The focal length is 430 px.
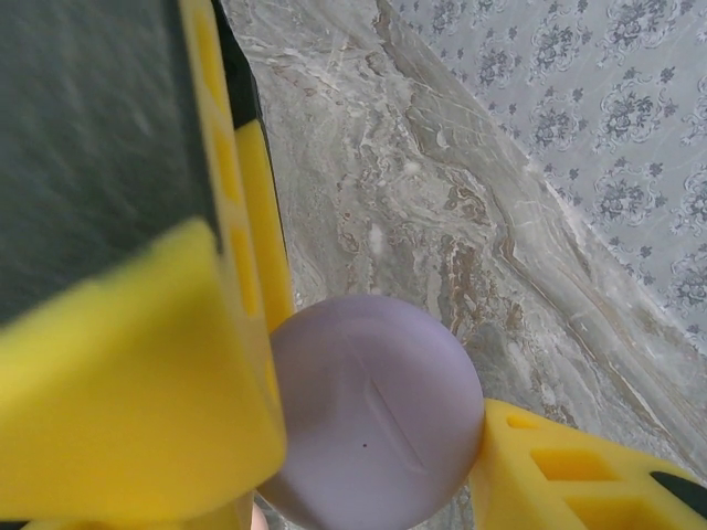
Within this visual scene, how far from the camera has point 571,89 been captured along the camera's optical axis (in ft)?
1.552

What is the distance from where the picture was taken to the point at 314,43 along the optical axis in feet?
1.723

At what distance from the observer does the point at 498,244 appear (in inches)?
16.47

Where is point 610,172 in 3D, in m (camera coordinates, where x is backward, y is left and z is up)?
(-0.461, -0.274, 0.099)

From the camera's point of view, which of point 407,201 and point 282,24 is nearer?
point 407,201

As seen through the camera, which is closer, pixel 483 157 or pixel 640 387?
pixel 640 387

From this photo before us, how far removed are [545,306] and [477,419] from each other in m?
0.342

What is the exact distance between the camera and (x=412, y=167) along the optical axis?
0.446m

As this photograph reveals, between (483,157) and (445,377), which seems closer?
(445,377)

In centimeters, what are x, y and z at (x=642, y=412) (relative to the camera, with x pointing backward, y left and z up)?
(-35.5, -23.8, -12.3)

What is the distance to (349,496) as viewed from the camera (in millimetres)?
81

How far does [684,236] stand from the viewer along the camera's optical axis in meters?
0.419

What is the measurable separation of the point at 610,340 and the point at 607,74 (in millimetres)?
271

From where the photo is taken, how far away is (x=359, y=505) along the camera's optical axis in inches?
3.21

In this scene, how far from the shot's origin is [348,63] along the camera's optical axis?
52.2 centimetres

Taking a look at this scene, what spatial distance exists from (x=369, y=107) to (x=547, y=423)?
17.82 inches

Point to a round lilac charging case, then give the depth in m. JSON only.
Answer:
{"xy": [370, 414], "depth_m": 0.080}

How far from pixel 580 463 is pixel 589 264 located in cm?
42.2
